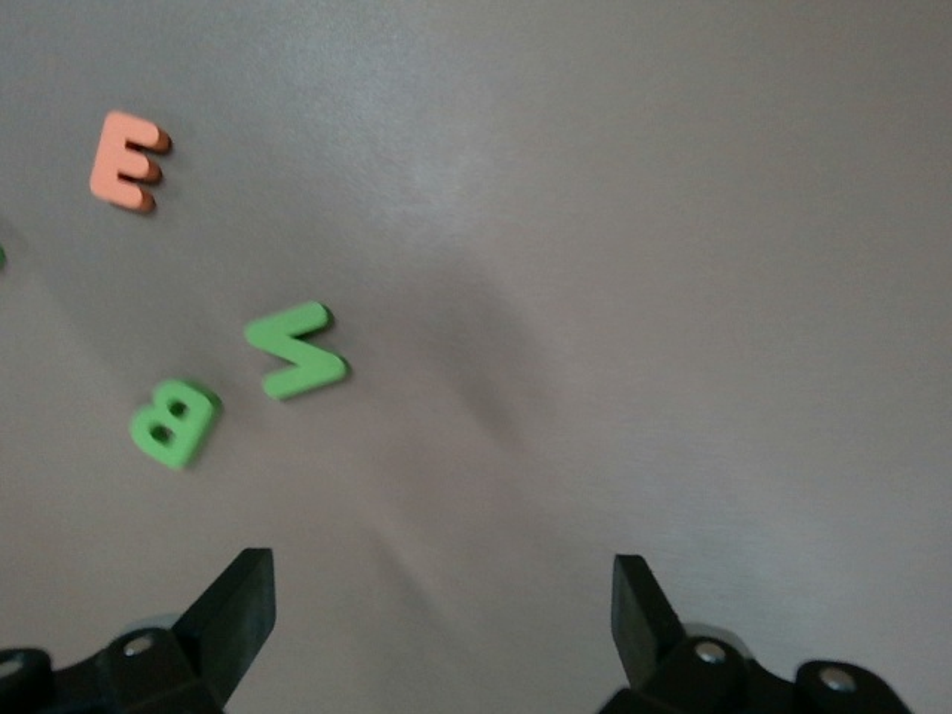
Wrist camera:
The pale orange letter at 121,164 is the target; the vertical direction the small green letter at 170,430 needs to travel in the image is up.
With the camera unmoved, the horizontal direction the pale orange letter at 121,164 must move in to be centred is right.
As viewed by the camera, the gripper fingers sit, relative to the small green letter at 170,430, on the right.
